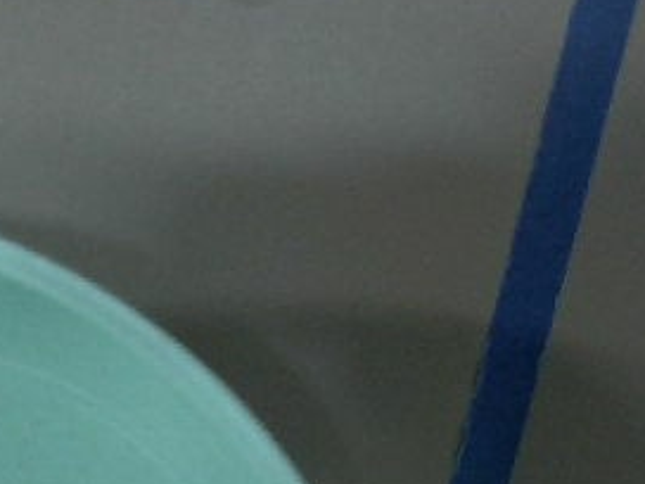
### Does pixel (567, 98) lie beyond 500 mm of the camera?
no

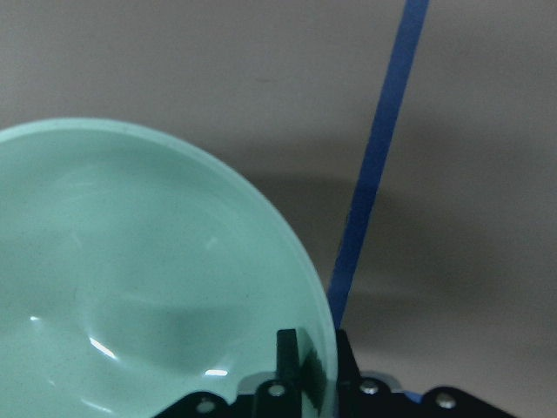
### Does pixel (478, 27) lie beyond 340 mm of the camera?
no

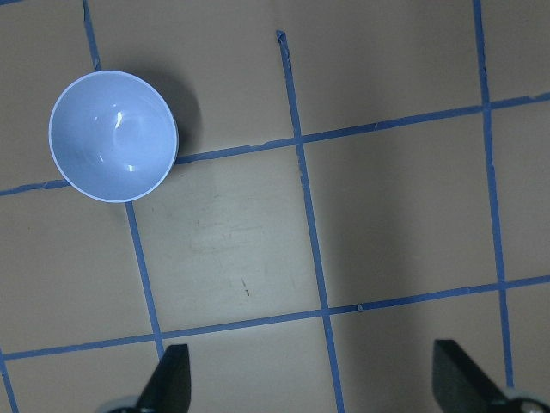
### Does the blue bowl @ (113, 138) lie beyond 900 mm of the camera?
no

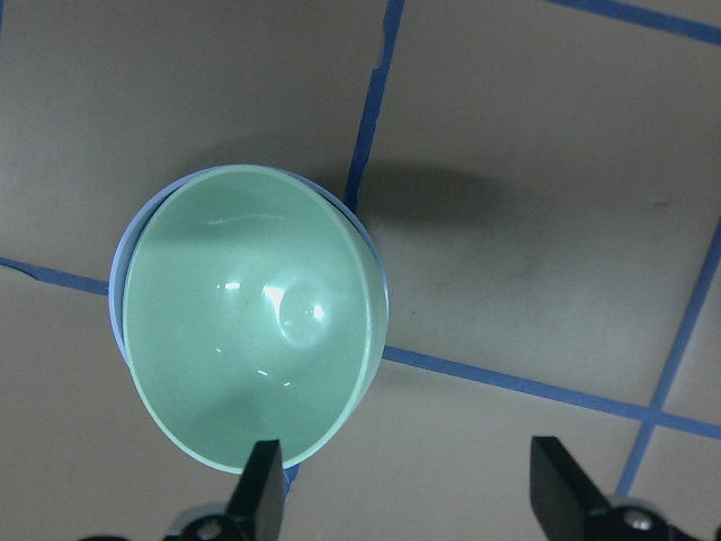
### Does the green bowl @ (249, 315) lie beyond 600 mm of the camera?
no

